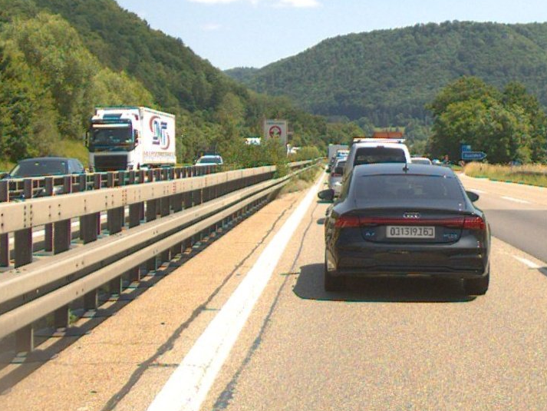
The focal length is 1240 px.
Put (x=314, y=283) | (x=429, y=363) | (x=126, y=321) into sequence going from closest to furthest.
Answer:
(x=429, y=363)
(x=126, y=321)
(x=314, y=283)

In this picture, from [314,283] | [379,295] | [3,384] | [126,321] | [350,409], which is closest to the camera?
[350,409]

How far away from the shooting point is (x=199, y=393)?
8068 millimetres

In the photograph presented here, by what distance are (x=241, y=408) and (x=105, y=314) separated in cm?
468

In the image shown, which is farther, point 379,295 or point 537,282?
point 537,282

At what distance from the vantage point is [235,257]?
18.5 metres

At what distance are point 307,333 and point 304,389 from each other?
2579mm

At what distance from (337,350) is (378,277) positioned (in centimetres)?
350

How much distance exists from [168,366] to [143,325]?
205 cm

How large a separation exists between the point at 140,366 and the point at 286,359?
42.5 inches

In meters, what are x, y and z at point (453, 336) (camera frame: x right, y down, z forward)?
(1.54, 1.07, 10.61)

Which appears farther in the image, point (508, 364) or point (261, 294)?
point (261, 294)

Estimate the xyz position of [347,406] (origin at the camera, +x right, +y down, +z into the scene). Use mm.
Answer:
(453, 1160, 7576)

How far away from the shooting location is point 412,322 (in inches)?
451

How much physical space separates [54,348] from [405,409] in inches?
141

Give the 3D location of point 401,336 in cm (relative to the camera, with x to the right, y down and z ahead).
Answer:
(109, 106, 1051)

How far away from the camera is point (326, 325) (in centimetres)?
1122

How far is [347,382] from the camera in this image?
8404 mm

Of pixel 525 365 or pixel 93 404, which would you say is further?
pixel 525 365

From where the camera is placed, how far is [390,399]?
7869 millimetres

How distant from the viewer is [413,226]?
12.8m

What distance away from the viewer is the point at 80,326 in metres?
11.3

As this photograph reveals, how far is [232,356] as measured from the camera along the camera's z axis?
955 cm
